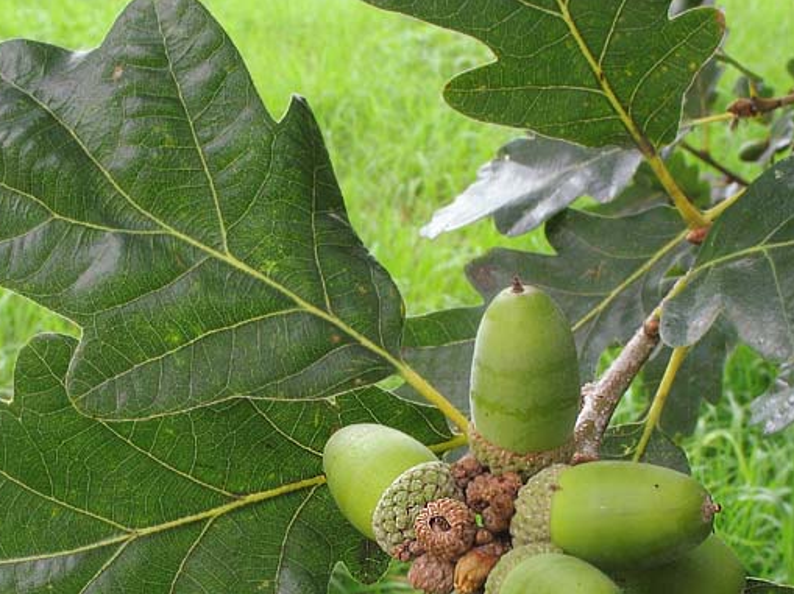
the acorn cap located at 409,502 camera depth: 0.244 m
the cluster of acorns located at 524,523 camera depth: 0.242 m
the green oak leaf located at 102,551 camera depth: 0.276 m
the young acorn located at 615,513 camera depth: 0.229 m
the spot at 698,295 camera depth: 0.268 m
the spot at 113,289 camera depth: 0.266 m
